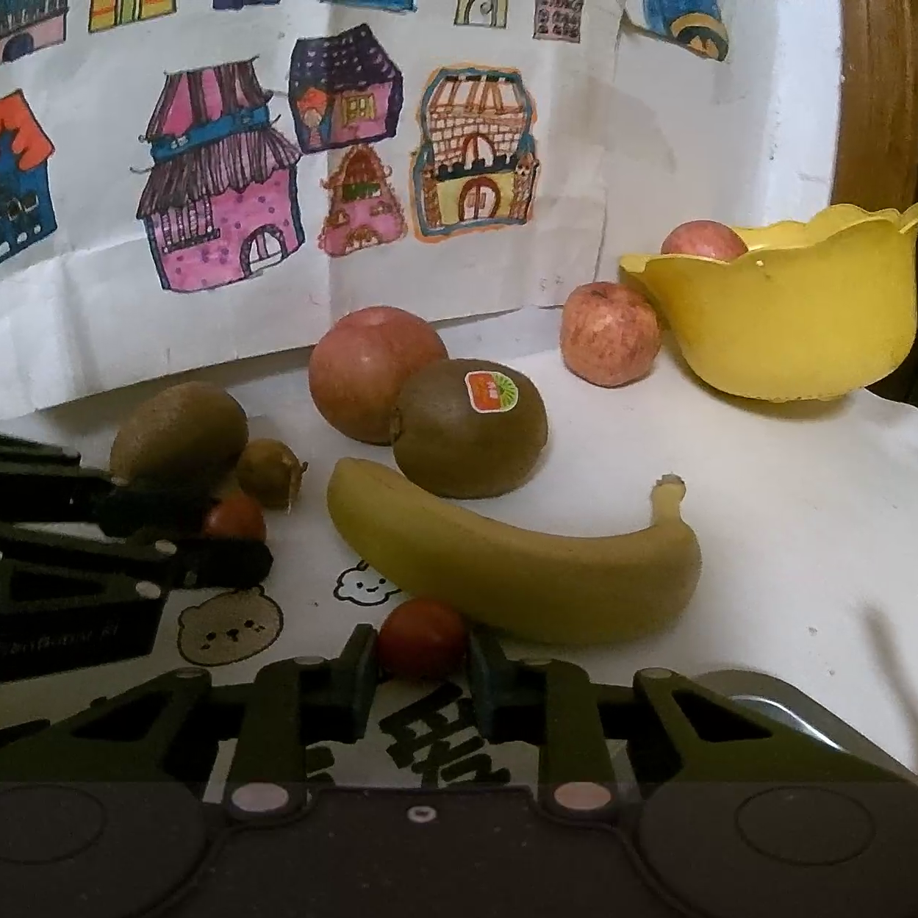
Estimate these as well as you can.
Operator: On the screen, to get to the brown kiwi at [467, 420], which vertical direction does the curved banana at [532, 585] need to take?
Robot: Up.
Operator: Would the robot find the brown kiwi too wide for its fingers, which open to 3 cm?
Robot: Yes.
